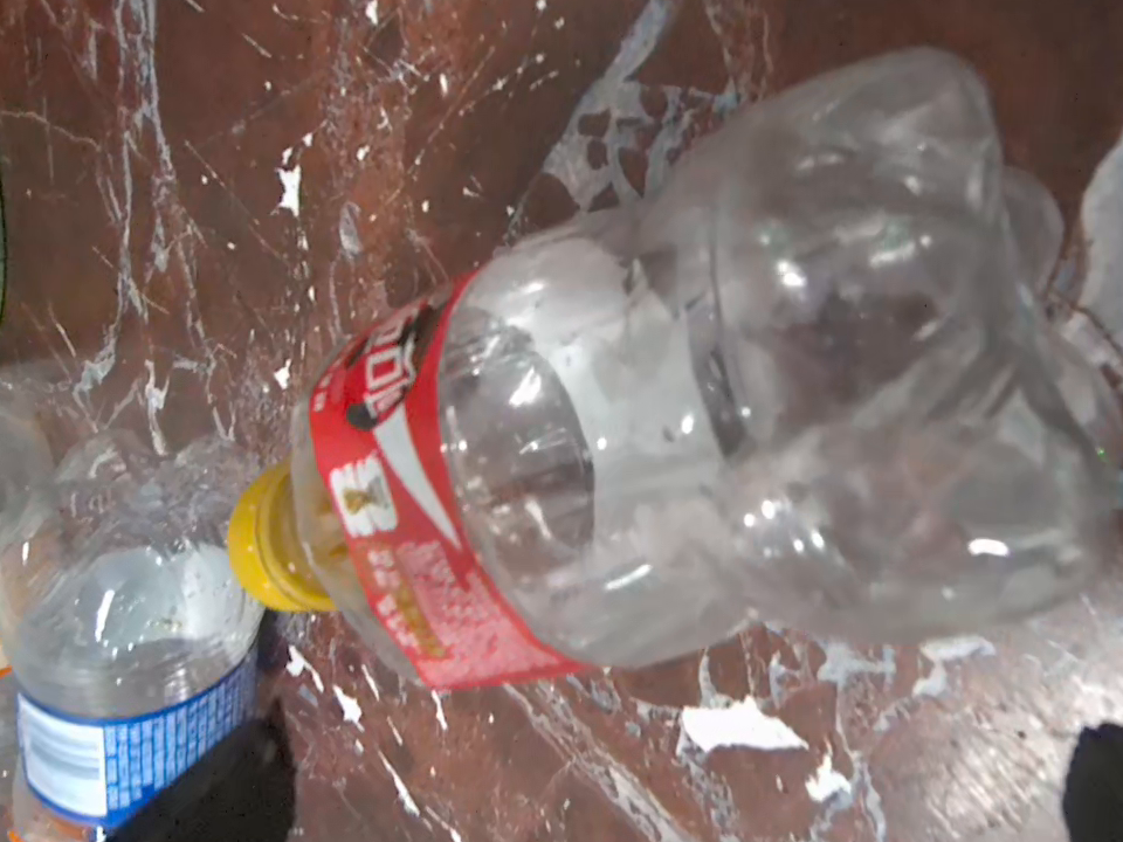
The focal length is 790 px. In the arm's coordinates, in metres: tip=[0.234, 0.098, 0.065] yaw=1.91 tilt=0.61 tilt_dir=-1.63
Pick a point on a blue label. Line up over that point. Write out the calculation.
Blue label: at (101, 767)
Going straight down, the gripper lands at: (831, 542)
Offset right in the picture ≈ -0.167 m
Offset up in the picture ≈ -0.081 m
Picture right, in the arm's axes = (cos(yaw), sin(yaw)) = (cos(1.91), sin(1.91)) = (-0.333, 0.943)
Picture up, in the arm's axes = (-sin(yaw), cos(yaw)) = (-0.943, -0.333)
Move = offset right × picture right + offset up × picture up = -0.167 × (-0.333, 0.943) + (-0.081) × (-0.943, -0.333) = (0.132, -0.131) m
New position = tip + move = (0.234, 0.098) + (0.132, -0.131) = (0.366, -0.033) m
Distance to move = √(0.132² + (-0.131)²) = 0.186 m
Lined up to begin with (within 0.02 m)? 0.186 ≥ 0.02, so no
